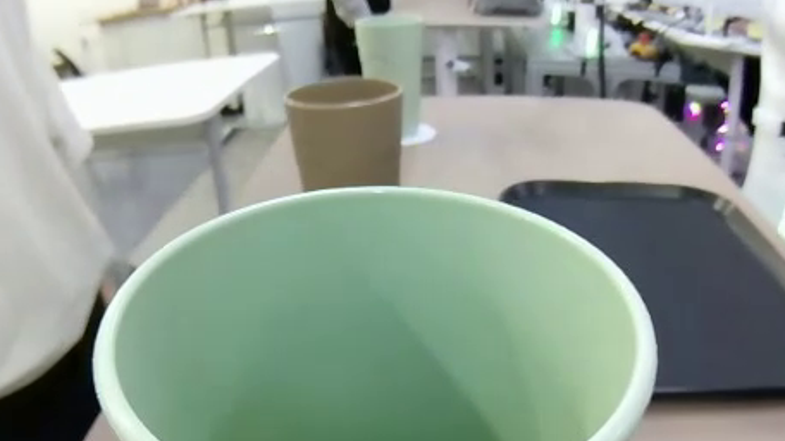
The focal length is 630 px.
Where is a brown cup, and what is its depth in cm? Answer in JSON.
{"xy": [345, 121], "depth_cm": 40.6}
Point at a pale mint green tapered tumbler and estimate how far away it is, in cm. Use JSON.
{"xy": [374, 393], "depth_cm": 13.6}
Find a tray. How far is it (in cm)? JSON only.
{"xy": [742, 329], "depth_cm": 41.8}
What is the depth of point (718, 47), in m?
1.83
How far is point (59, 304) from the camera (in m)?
0.58
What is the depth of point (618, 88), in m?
2.23
